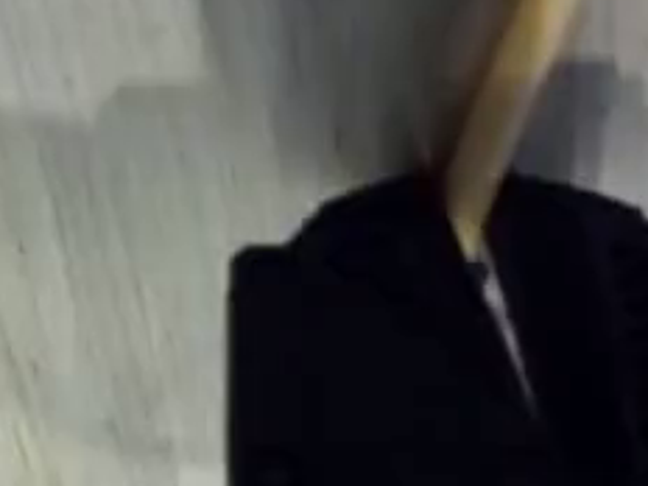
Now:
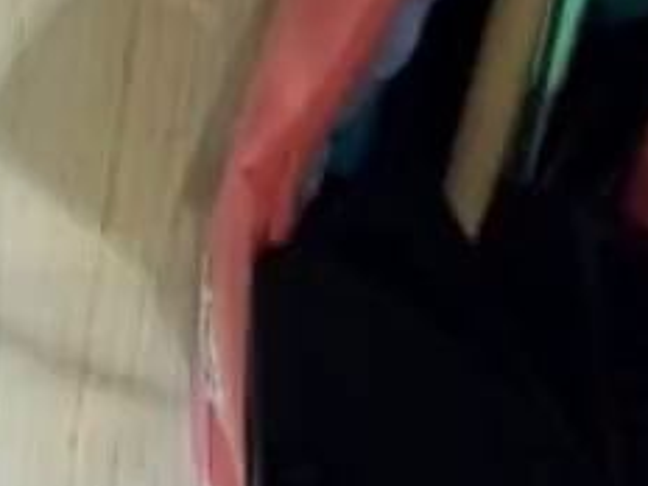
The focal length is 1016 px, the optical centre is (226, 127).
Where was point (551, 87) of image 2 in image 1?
moved
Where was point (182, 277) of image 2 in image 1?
out of view
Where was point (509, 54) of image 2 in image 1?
moved
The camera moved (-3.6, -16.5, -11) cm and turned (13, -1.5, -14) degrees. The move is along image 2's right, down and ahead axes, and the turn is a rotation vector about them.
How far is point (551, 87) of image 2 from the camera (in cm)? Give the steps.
In image 1: it moved, so can't triangulate
Depth by eye ≈ 20.1 cm
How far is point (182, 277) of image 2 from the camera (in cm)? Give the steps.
In image 1: out of view, so can't triangulate
Depth by eye ≈ 26.7 cm
